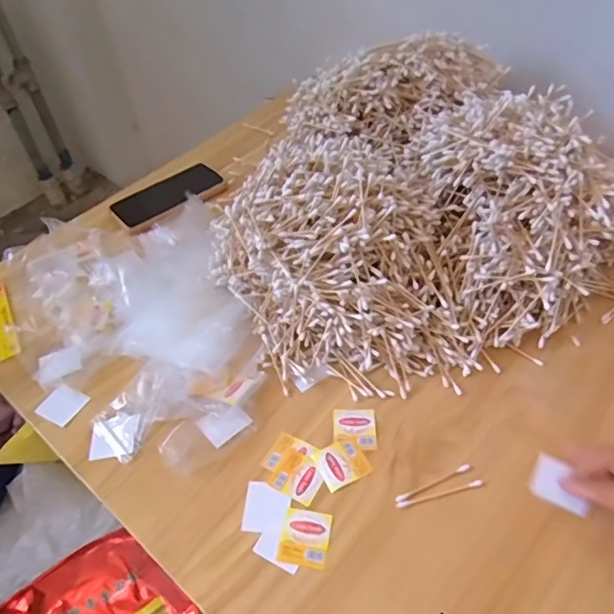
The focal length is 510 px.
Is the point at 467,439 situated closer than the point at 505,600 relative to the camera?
No

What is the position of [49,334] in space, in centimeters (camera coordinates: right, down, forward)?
(-29.4, 3.1, 58.6)

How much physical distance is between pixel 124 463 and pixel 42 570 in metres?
0.59

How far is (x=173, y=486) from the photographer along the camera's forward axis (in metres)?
0.46

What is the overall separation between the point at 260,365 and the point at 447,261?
0.23m

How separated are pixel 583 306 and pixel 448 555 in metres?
0.32

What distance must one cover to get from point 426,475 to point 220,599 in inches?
7.61

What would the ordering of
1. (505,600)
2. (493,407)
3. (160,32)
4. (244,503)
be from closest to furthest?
1. (505,600)
2. (244,503)
3. (493,407)
4. (160,32)

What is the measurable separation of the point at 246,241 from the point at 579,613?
0.41 m

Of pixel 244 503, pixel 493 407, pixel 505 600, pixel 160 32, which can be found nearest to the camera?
pixel 505 600

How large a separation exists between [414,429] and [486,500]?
85 mm

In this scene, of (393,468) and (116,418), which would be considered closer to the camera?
(393,468)

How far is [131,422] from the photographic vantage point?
494 mm

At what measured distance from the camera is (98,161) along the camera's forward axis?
1.81 m

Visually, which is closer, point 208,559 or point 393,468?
point 208,559

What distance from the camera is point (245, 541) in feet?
1.37

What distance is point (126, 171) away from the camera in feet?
6.03

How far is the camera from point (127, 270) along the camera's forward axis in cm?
57.8

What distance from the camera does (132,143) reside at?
1.76 meters

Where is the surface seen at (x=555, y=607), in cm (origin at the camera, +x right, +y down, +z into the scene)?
(17.7, 21.4, 36.6)

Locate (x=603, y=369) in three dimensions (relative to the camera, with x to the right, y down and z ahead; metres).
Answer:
(0.298, 0.063, 0.515)

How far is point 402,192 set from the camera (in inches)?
20.80

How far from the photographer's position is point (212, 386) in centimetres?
51.9
